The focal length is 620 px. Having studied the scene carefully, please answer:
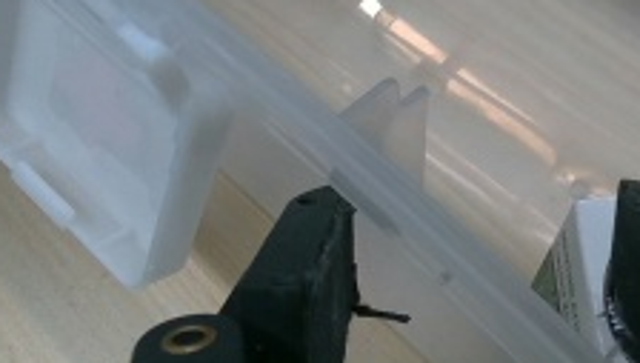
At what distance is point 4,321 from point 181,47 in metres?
0.132

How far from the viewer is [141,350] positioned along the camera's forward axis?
0.070 metres

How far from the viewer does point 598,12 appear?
213mm

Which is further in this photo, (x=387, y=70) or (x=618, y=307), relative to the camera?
(x=387, y=70)

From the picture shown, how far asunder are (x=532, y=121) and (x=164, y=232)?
126 mm

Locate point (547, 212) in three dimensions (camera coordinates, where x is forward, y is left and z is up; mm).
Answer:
(184, -70, -10)

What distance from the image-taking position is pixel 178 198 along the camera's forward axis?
122mm

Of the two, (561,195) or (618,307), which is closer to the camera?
(618,307)

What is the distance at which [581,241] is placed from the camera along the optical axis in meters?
0.112

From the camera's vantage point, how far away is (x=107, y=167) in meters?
0.135

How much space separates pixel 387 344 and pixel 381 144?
0.065 m

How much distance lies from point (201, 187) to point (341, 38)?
11.8cm

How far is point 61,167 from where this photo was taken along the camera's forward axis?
0.482 feet

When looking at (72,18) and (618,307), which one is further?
(72,18)

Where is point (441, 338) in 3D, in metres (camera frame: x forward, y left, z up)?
(0.173, -0.035, -0.045)

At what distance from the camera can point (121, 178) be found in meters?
0.131

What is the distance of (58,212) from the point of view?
14.3cm

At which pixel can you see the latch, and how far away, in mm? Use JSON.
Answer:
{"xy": [84, 138], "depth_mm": 139}
